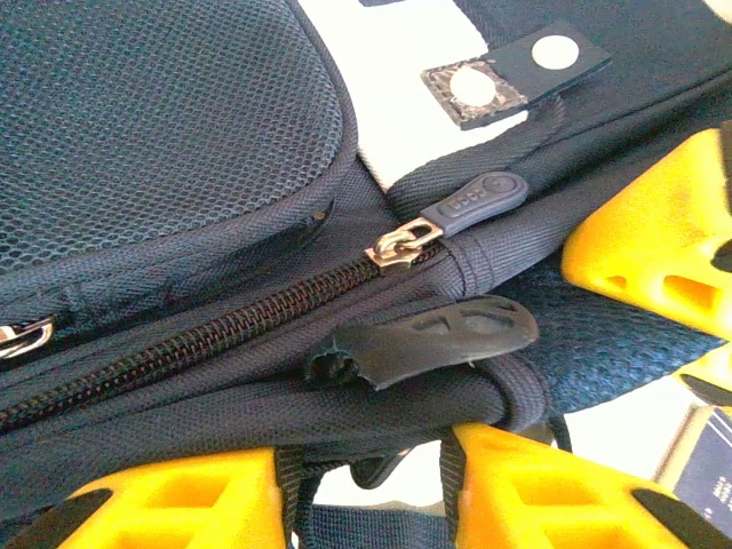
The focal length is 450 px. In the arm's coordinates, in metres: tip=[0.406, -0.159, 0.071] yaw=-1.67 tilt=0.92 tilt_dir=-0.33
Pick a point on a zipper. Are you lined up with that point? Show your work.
Zipper: pixel (207, 344)
Spot straight below the gripper: (370, 441)
Offset right in the picture: about -0.035 m
Offset up in the picture: about 0.016 m
Picture right, in the arm's axes = (cos(yaw), sin(yaw)) = (cos(-1.67), sin(-1.67)) = (-0.099, -0.995)
Picture up, in the arm's axes = (-sin(yaw), cos(yaw)) = (0.995, -0.099)
Move = offset right * picture right + offset up * picture up = -0.035 * (-0.099, -0.995) + 0.016 * (0.995, -0.099) = (0.019, 0.033) m
Target = tip + move = (0.406, -0.159) + (0.019, 0.033) = (0.425, -0.126) m
Length of the move = sqrt(0.019^2 + 0.033^2) = 0.038 m
Lined up (within 0.02 m)? 0.038 >= 0.02, so no
